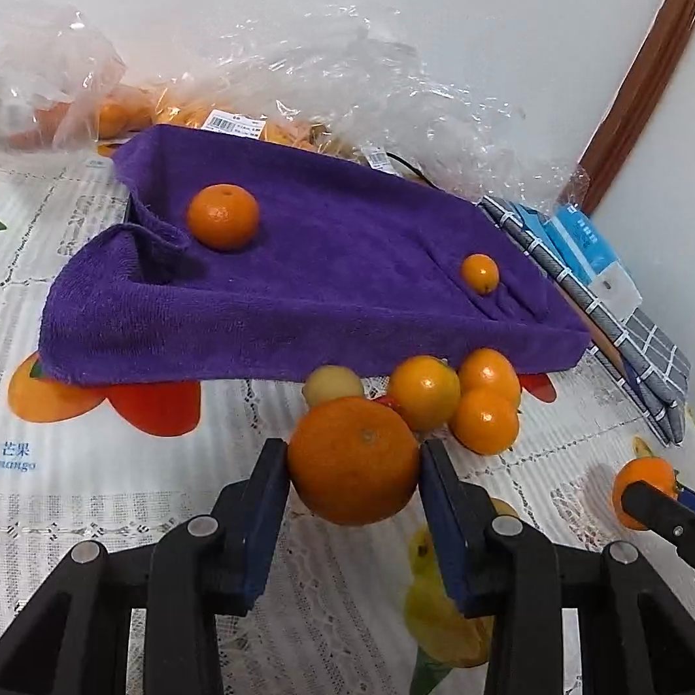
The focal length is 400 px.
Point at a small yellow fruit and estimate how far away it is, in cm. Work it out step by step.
Location: (328, 382)
Opposite edges: (302, 390), (358, 377)
Size in pixels = sqrt((358 - 302)**2 + (390 - 377)**2) = 57 px
Real size ~ 2.4 cm
Distance from the camera = focal length * real size / size in pixels = 400 * 2.4 / 57 = 16.8 cm
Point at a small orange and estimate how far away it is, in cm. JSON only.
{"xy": [223, 211], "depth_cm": 20.0}
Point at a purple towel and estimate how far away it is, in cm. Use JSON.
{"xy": [346, 276], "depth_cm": 25.2}
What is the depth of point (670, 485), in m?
0.154
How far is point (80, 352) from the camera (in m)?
0.124
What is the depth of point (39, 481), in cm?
9.8
